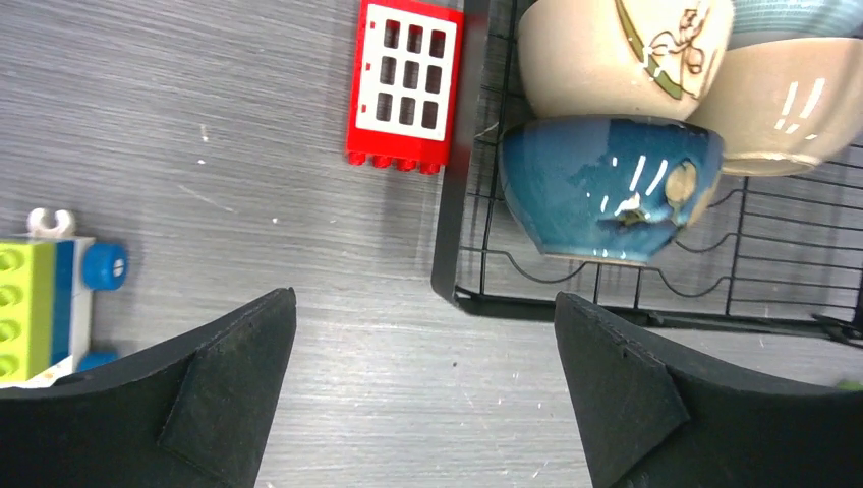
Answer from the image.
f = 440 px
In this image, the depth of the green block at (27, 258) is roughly 0.195 m.
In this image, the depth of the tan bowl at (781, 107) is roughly 0.253 m.
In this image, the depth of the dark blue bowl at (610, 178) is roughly 0.205 m.
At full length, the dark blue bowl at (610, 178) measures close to 0.105 m.
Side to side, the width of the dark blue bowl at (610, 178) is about 0.072 m.
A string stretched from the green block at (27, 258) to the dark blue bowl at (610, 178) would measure 0.268 m.
